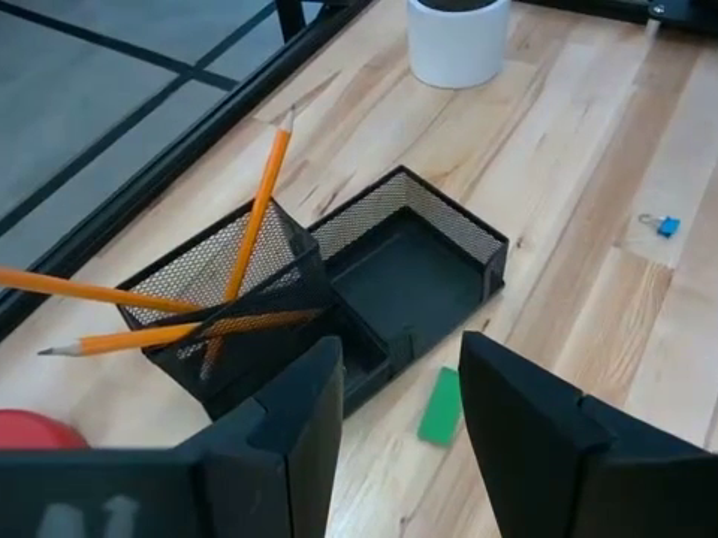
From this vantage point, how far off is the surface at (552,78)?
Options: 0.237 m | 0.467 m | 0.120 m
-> 0.467 m
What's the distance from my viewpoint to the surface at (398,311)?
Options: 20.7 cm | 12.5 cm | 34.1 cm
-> 34.1 cm
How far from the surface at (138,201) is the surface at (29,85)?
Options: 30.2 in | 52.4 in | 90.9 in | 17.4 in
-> 90.9 in
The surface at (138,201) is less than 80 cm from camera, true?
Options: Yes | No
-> Yes
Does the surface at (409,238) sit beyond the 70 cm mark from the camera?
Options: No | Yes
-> No
